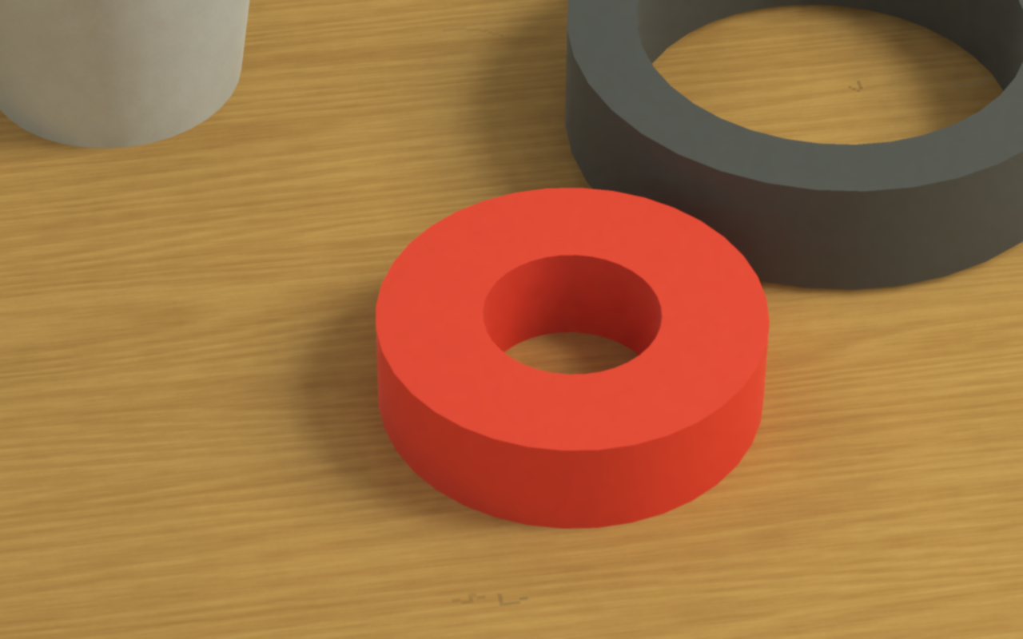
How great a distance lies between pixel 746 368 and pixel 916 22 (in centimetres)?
13.2

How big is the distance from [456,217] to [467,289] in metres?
0.02

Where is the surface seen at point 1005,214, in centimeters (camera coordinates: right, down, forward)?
(9.3, -2.0, 63.1)

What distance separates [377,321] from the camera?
59.6cm

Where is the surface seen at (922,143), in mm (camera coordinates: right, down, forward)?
(77, -33, 624)

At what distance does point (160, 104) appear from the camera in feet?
2.15

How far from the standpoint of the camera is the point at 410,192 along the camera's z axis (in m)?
0.65

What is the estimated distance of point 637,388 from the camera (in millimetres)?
583

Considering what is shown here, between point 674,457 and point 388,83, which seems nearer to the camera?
point 674,457

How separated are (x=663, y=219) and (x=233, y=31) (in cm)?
10.1

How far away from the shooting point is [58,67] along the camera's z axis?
0.65 meters

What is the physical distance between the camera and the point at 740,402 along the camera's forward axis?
1.920 ft

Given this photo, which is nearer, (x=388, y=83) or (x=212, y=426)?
(x=212, y=426)

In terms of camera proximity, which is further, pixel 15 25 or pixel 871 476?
pixel 15 25

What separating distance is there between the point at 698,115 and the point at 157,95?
0.11 meters

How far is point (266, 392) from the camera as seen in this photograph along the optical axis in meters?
0.61

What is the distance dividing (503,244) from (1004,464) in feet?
0.32

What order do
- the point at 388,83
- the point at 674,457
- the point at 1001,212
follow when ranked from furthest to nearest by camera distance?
1. the point at 388,83
2. the point at 1001,212
3. the point at 674,457

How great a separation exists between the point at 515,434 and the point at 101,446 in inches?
3.07

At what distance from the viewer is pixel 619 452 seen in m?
0.57

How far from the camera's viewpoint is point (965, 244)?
0.63m

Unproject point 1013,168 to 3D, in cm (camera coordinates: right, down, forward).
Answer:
(9.3, -2.8, 62.4)

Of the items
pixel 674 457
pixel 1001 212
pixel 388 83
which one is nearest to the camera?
pixel 674 457
